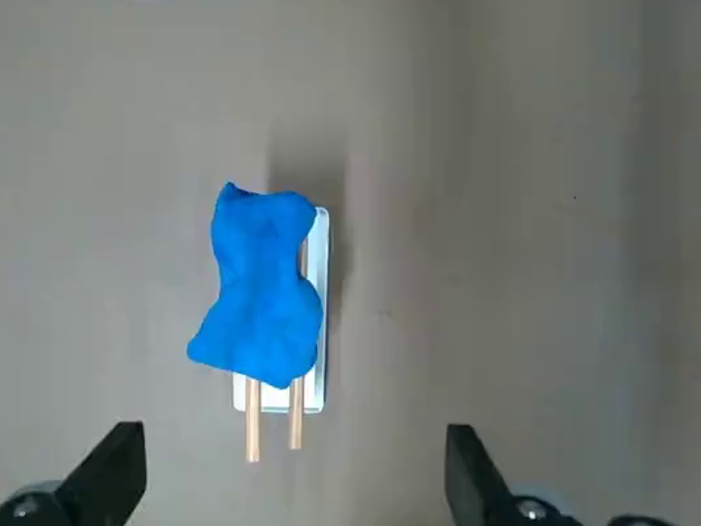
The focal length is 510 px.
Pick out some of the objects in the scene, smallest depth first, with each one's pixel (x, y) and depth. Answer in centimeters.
- blue cloth: [265, 322], 42.3 cm
- wooden chopstick: [253, 387], 48.5 cm
- wooden chopstick: [296, 392], 52.4 cm
- white rectangular tray: [274, 400], 56.1 cm

